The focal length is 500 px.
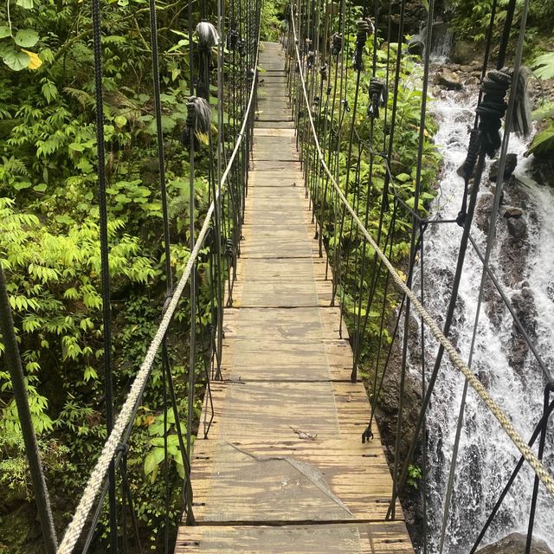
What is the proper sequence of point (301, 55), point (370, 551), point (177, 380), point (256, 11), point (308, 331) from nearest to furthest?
point (370, 551), point (308, 331), point (177, 380), point (256, 11), point (301, 55)

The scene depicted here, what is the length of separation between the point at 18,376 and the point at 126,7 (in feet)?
14.8

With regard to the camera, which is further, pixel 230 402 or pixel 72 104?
pixel 72 104

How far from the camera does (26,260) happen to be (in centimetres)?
263

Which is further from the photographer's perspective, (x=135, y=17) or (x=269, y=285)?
(x=135, y=17)

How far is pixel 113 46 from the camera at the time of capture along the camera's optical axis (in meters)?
4.04

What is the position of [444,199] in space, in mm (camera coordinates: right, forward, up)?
(1532, 4535, 709)

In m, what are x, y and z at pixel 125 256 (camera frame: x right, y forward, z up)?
(-0.95, 3.10, 0.13)

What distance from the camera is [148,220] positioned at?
3.40 metres

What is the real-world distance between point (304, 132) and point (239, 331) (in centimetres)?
275

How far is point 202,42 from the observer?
1353mm

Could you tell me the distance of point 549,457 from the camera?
10.5ft

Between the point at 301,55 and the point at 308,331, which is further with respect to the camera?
the point at 301,55

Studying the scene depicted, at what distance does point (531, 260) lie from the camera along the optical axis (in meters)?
4.02

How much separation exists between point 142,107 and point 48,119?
734 mm

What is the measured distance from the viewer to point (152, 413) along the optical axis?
9.16 feet

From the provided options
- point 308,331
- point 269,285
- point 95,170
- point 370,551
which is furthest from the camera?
point 95,170

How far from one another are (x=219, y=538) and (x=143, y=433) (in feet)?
5.33

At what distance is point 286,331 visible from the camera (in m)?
2.09

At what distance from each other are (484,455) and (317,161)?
231cm

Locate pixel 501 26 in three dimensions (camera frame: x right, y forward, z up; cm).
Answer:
(285, 630, 318)

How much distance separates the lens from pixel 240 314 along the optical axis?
2229mm

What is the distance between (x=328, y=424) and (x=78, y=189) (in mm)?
2495
